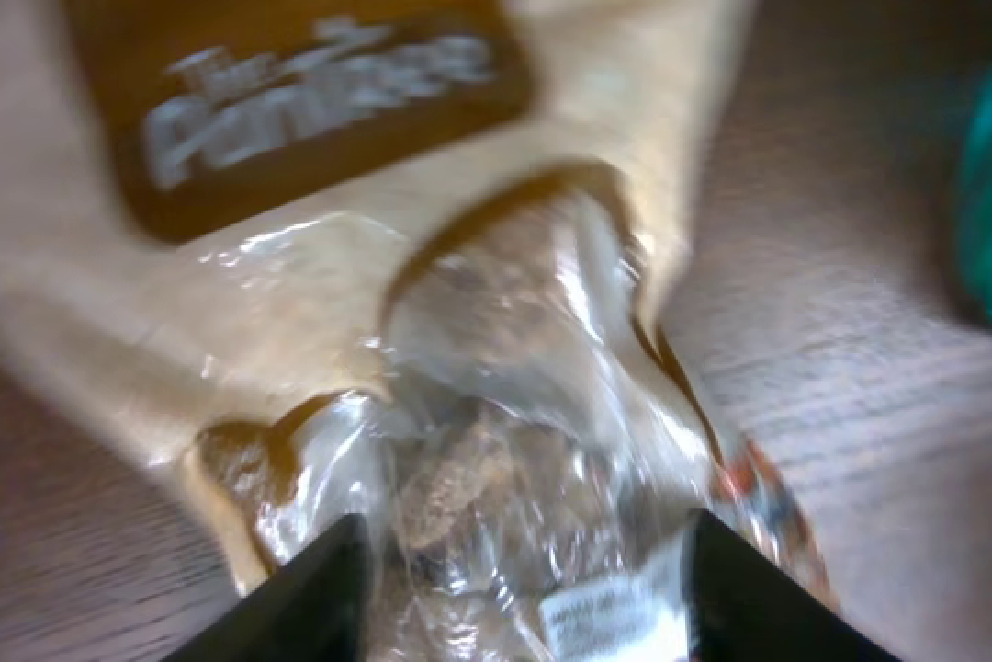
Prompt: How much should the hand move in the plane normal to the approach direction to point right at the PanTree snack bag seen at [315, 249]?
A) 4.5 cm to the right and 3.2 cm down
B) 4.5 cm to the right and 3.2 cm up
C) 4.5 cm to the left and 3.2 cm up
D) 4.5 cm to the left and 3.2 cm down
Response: C

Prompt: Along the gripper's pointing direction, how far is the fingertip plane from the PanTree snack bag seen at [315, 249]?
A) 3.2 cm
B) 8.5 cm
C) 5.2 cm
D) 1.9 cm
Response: C

